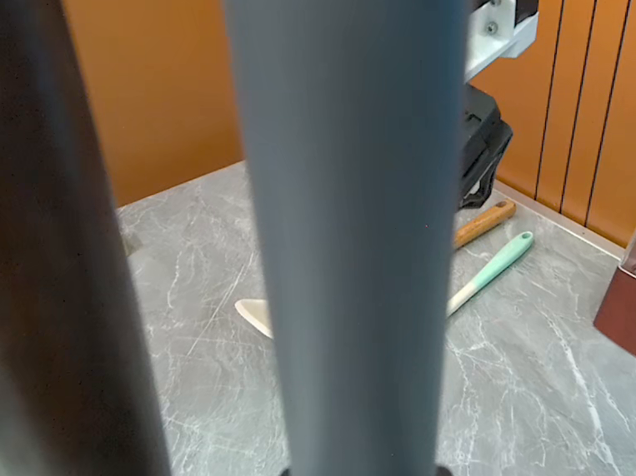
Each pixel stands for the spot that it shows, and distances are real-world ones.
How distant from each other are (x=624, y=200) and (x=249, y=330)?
427 mm

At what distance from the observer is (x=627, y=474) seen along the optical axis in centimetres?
40.2

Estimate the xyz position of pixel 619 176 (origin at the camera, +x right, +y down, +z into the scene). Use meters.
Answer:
(0.336, -0.065, 0.592)

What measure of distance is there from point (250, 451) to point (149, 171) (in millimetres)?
448

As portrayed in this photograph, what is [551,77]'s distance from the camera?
0.612 m

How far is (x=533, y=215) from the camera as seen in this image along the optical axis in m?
0.645

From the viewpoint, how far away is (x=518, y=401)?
457 mm

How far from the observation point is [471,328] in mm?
522

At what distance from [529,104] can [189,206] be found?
43.6 centimetres

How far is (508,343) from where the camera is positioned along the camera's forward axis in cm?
50.4

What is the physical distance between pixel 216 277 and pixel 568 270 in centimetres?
36.8

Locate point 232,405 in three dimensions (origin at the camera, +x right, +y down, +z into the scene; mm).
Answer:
(-67, 124, 479)

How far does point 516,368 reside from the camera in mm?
482

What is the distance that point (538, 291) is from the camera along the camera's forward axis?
551 mm

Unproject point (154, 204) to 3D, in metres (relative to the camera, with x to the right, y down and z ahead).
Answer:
(-0.202, -0.043, 0.724)

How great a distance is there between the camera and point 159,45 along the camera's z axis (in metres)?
0.714
